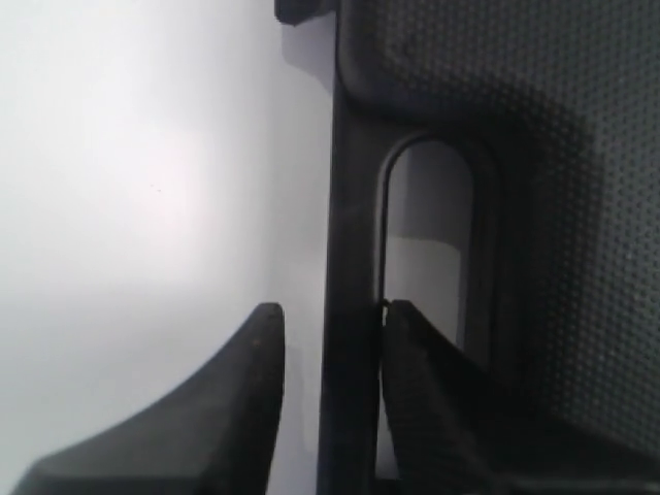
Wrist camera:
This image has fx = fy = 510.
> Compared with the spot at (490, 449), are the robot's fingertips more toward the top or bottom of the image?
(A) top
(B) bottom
A
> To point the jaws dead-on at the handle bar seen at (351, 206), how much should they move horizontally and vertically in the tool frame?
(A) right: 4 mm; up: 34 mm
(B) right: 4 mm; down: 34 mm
A
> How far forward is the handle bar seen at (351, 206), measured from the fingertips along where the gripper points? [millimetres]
12 mm
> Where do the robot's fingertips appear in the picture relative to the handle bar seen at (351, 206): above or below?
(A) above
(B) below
B
